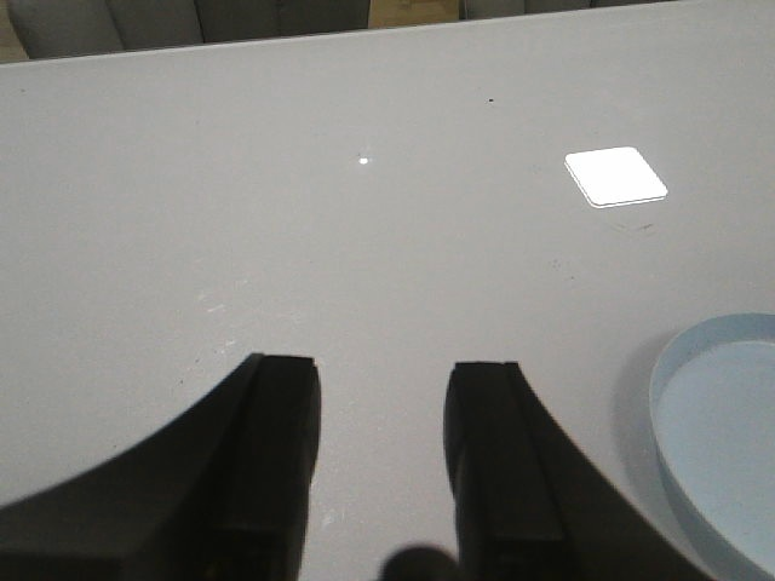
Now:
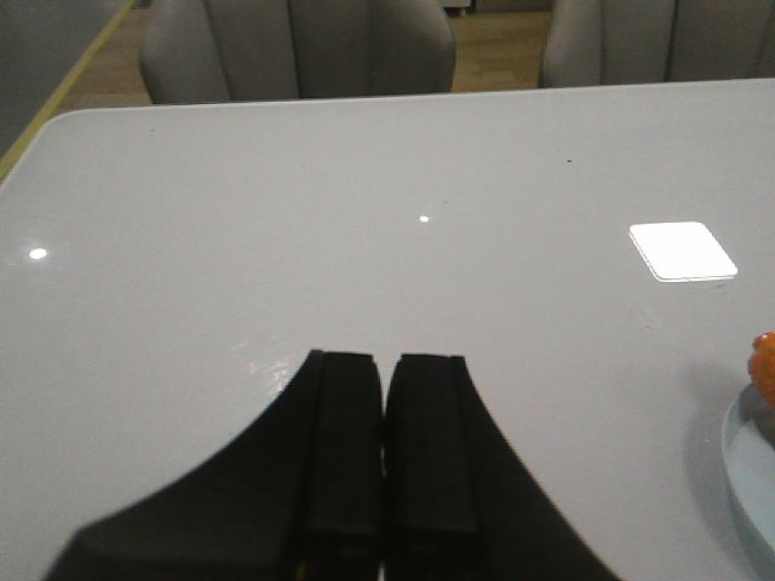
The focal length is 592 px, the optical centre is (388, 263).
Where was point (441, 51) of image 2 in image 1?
out of view
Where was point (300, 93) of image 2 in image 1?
[204, 37]
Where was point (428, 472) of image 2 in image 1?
on the gripper
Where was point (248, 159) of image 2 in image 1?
[135, 118]
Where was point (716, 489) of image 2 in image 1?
[647, 448]
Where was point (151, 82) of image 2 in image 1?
[23, 35]
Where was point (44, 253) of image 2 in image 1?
out of view
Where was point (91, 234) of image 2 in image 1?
out of view
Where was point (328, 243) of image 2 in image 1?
[230, 211]
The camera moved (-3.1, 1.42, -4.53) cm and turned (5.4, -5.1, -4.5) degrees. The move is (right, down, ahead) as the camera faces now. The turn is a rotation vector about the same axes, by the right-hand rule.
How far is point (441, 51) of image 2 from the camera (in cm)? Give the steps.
Match in image 1: out of view, so can't triangulate
Estimated depth ≈ 95.3 cm
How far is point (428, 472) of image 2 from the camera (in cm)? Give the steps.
Match in image 1: it moves with the camera, so can't triangulate
Estimated depth ≈ 8.2 cm
